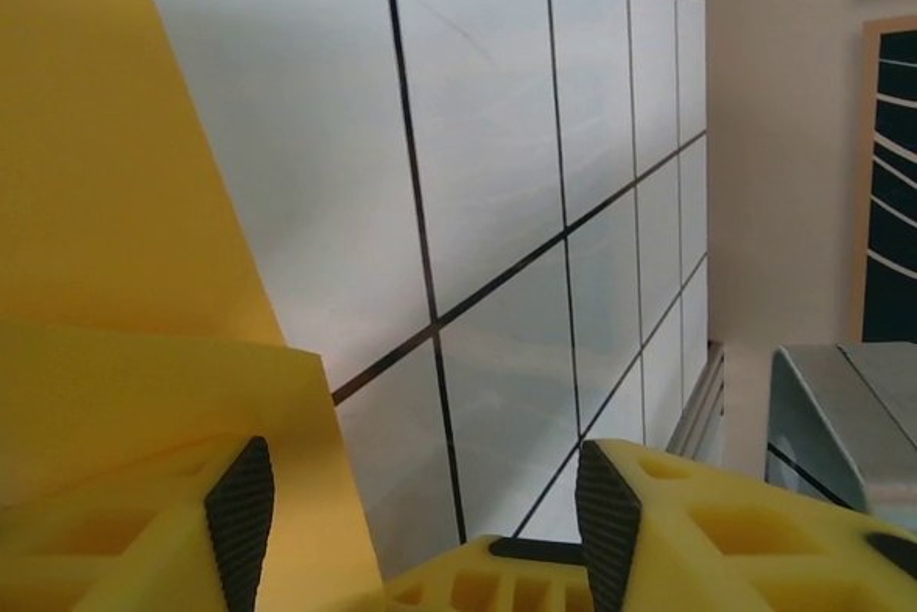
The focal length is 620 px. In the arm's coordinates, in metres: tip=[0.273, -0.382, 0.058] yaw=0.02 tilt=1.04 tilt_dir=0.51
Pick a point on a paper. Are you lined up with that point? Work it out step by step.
Paper: pixel (59, 161)
Going straight down, the gripper lands at: (260, 421)
Offset right in the image: about -0.031 m
Offset up in the image: about 0.047 m
Image right, in the arm's axes = (cos(yaw), sin(yaw)) = (cos(0.02), sin(0.02)) = (1.000, 0.020)
Image up, in the arm's axes = (-sin(yaw), cos(yaw)) = (-0.020, 1.000)
Move = offset right * image right + offset up * image up = -0.031 * (1.000, 0.020) + 0.047 * (-0.020, 1.000) = (-0.032, 0.046) m
New position = tip + move = (0.273, -0.382) + (-0.032, 0.046) = (0.241, -0.336) m
Distance to move = sqrt((-0.032)^2 + 0.046^2) = 0.056 m
Lined up (within 0.02 m)? 0.056 >= 0.02, so no
